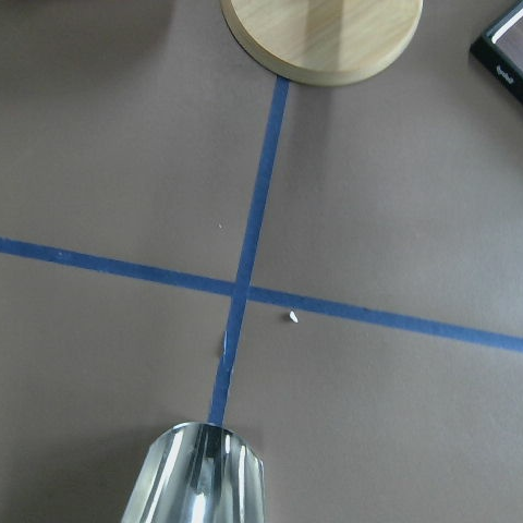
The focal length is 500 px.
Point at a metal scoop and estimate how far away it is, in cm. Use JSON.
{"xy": [202, 476], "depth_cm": 30.4}
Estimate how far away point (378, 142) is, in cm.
36.1
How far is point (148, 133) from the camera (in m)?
0.350
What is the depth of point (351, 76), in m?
0.360
